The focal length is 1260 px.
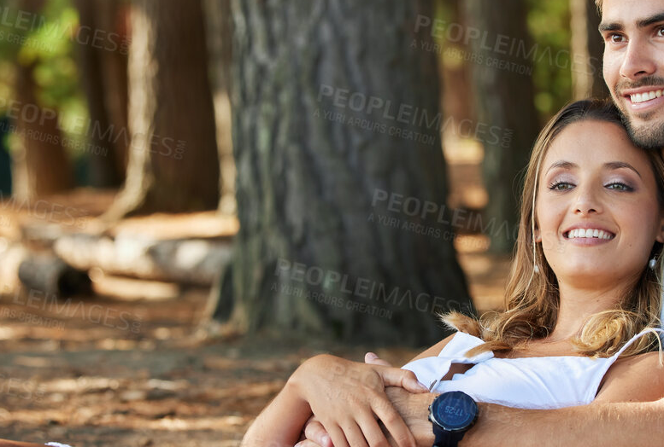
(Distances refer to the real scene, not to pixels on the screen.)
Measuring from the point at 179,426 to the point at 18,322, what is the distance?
319cm

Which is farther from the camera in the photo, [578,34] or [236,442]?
[578,34]

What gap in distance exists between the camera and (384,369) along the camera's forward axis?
2.92 meters

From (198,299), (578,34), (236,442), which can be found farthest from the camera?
(578,34)

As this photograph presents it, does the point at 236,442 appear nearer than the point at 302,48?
Yes

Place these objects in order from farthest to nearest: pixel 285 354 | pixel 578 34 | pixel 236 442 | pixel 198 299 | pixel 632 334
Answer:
pixel 578 34
pixel 198 299
pixel 285 354
pixel 236 442
pixel 632 334

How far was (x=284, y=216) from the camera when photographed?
6.56 meters

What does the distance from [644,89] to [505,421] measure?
0.94 metres

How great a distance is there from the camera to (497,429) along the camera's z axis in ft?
8.58

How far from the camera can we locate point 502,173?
1071 cm

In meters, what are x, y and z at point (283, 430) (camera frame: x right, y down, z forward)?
(-0.12, 0.49, 2.99)

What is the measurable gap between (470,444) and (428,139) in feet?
13.5

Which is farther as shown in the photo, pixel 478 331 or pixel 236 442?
pixel 236 442

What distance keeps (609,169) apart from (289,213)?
11.9 feet

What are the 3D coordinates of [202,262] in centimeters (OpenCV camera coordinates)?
(-93, 28, 914)

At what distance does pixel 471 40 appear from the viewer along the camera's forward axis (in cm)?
1127

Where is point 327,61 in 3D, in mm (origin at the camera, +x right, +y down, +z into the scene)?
(-20, -820, 6495)

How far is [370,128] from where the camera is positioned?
6.53 m

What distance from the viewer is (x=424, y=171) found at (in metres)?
6.60

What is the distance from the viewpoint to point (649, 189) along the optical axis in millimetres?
3039

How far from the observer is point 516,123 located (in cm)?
1095

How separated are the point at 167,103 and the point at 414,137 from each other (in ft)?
22.2

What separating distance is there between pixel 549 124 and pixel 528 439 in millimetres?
979
